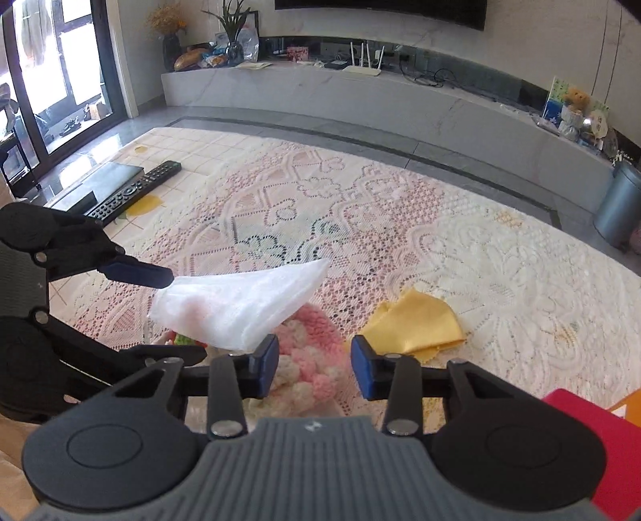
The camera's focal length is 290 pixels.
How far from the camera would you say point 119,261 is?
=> approximately 155 millimeters
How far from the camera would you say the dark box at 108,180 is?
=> approximately 421 millimeters
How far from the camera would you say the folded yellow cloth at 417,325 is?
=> approximately 239 millimeters
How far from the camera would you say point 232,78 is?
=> approximately 1620 millimeters
